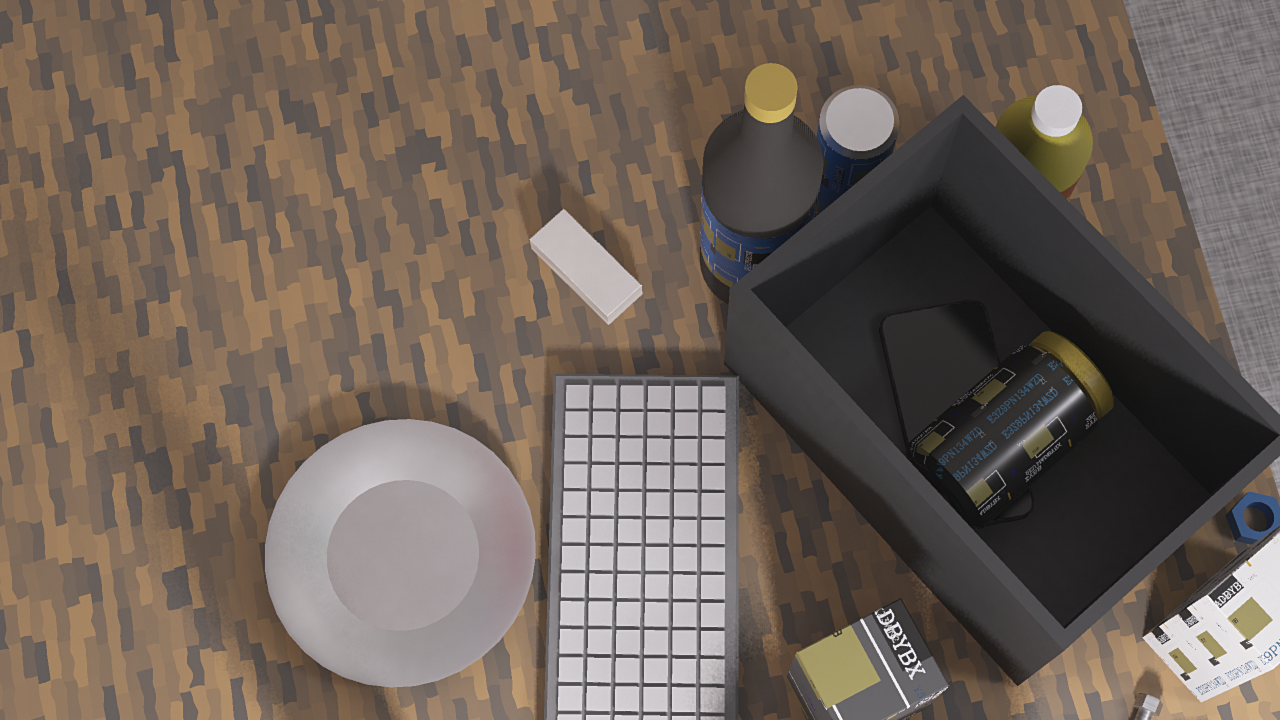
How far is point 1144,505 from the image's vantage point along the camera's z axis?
4.502ft

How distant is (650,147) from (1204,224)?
905mm

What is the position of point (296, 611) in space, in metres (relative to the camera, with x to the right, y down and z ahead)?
(-0.233, 0.171, 1.350)

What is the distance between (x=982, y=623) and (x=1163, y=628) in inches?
4.62

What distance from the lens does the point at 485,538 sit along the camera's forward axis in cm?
137.1

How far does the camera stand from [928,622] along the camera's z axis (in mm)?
1355

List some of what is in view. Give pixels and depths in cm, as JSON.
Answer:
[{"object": "bottle", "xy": [756, 180], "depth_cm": 121.7}, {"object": "jar", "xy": [1011, 427], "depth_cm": 130.3}]

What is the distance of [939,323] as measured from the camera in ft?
4.60

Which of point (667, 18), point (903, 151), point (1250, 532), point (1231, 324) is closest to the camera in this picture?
point (903, 151)

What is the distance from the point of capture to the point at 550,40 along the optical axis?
4.865 ft

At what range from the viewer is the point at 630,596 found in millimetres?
1347

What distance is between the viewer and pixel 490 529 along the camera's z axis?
4.496 feet

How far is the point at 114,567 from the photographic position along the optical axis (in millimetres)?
1376

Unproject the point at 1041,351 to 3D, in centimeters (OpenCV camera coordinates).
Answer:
(26.7, -0.6, 132.4)

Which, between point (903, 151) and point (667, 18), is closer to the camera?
point (903, 151)

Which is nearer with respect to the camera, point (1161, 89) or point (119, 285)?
point (119, 285)

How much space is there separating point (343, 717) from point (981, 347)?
0.51 meters

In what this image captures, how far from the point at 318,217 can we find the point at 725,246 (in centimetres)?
32.1
